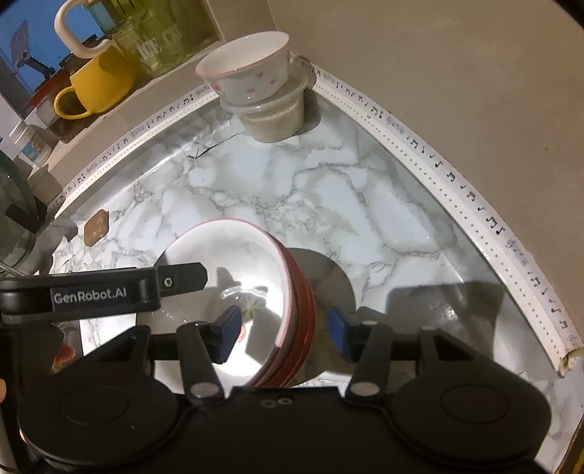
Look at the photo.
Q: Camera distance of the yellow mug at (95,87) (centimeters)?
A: Roughly 25.0 centimeters.
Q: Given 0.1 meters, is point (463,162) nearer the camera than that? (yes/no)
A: no
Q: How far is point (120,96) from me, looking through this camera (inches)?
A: Point (120,96) sits about 11.2 inches away.
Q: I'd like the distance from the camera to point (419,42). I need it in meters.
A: The camera is 0.127 meters from point (419,42).
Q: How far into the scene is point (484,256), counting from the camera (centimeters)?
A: Its depth is about 16.3 centimeters.
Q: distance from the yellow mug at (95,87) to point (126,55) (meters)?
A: Somewhere around 0.061 meters.
